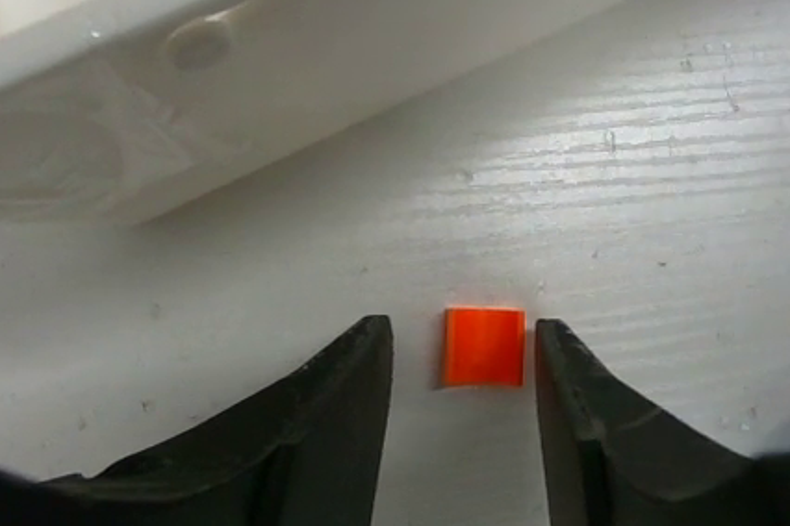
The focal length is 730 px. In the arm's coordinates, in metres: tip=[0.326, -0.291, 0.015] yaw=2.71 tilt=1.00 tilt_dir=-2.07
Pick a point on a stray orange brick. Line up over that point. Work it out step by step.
Stray orange brick: pixel (483, 338)
Spot straight below the gripper: (472, 333)
Gap right in the image ~ 0.003 m
Gap up in the image ~ -0.001 m
Image right, in the arm's axes = (cos(yaw), sin(yaw)) = (cos(2.71), sin(2.71)) = (-0.908, 0.418)
Image up, in the arm's axes = (-sin(yaw), cos(yaw)) = (-0.418, -0.908)
Move = gap right * image right + gap up * image up = 0.003 * (-0.908, 0.418) + (-0.001) * (-0.418, -0.908) = (-0.002, 0.002) m
New position = tip + move = (0.326, -0.291) + (-0.002, 0.002) = (0.324, -0.289) m
Distance to move = sqrt((-0.002)**2 + 0.002**2) = 0.003 m
Lined up before the move (within 0.02 m)? 0.003 < 0.02, so yes
